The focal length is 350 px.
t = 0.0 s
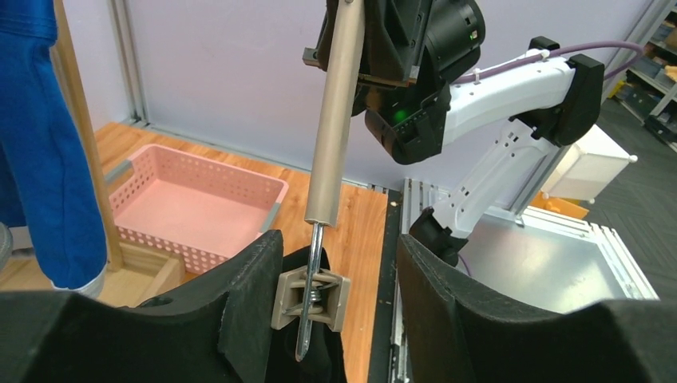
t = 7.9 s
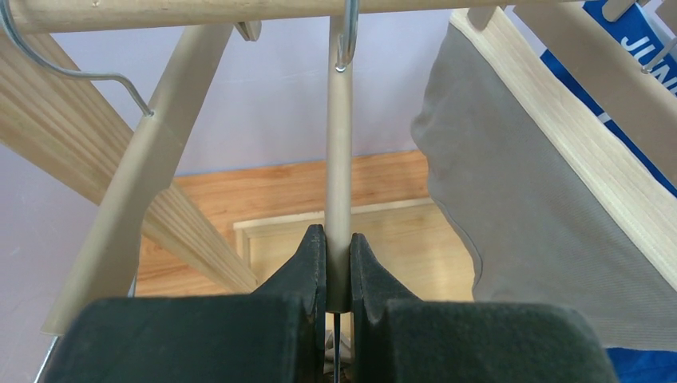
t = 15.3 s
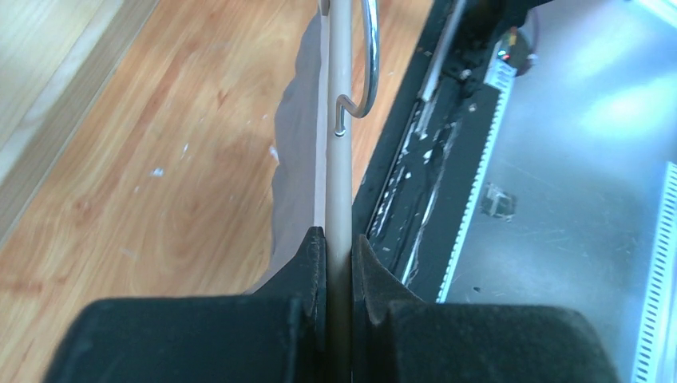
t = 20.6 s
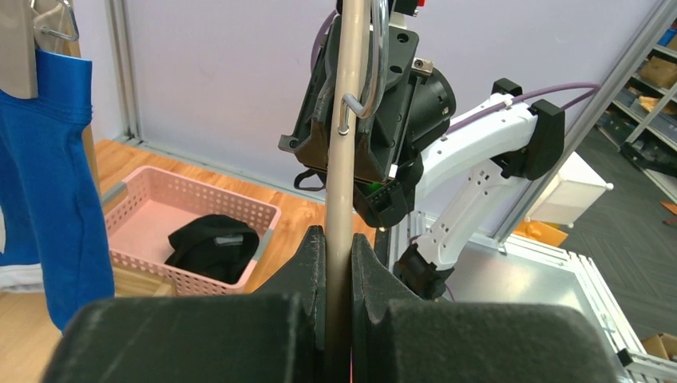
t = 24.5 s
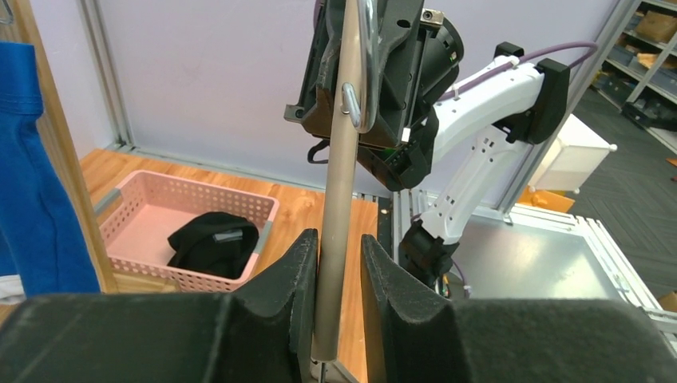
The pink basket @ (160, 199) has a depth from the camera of 70.6 cm.
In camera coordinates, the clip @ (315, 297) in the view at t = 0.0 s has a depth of 13.3 cm.
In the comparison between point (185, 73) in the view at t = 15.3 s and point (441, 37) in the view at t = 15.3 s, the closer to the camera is point (185, 73) in the view at t = 15.3 s.
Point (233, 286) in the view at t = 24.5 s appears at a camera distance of 52.5 cm.
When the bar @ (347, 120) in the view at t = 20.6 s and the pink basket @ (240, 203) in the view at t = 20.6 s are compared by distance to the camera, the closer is the bar.
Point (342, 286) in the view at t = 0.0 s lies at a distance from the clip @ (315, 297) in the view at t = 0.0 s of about 1.1 cm.
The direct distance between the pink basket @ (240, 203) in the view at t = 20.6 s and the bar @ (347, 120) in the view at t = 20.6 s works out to 59.4 cm.
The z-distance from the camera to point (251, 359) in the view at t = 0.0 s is 8.6 cm.
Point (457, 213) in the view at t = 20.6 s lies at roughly 53.0 cm from the camera.
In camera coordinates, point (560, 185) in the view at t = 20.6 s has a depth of 177.7 cm.
